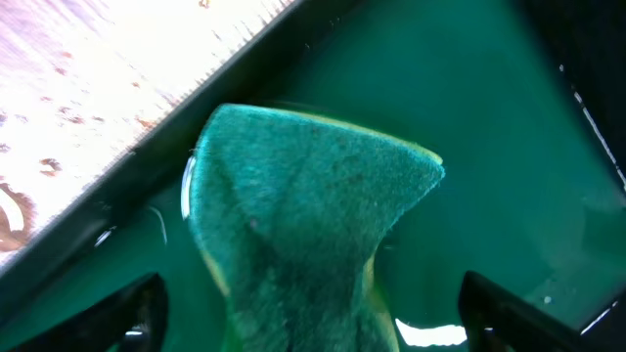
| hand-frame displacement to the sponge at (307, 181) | left by 0.1 centimeters, then up by 3.4 centimeters, then forward by 0.5 centimeters |
